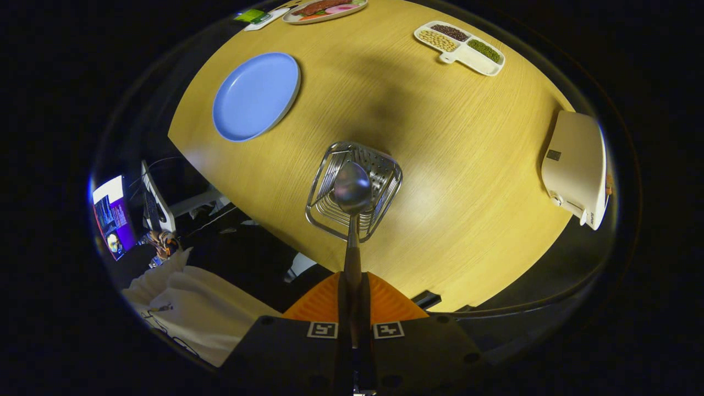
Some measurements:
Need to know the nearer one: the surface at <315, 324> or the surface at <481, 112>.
surface at <315, 324>
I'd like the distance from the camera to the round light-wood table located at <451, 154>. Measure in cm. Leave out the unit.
23.5
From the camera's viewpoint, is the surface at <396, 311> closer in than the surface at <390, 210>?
yes
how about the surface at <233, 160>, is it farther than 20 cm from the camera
yes
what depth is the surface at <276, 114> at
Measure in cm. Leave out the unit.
23.9
